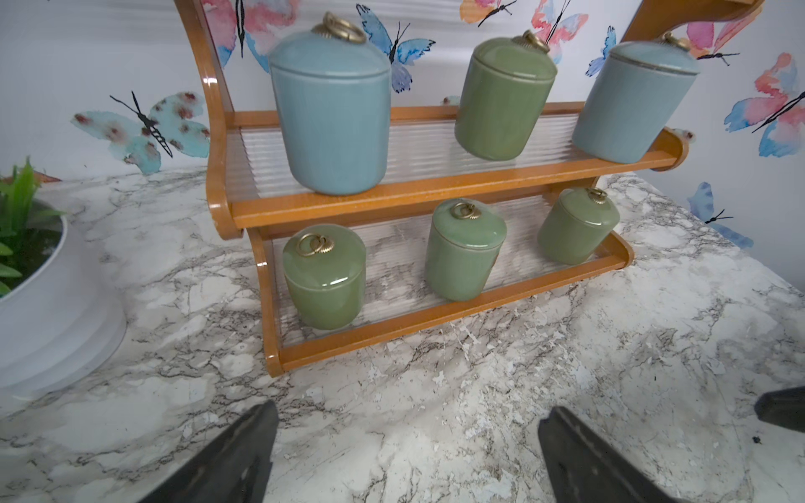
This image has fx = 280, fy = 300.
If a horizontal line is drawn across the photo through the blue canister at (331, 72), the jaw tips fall below it.
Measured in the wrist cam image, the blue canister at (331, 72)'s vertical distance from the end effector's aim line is 10 cm up.
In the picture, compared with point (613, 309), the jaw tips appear lower.
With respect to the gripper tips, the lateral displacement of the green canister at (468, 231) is 6 cm right.
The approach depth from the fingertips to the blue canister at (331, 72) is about 12 cm.
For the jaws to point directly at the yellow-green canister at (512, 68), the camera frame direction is up.
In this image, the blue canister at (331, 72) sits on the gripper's left.
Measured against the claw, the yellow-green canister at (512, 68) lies right.
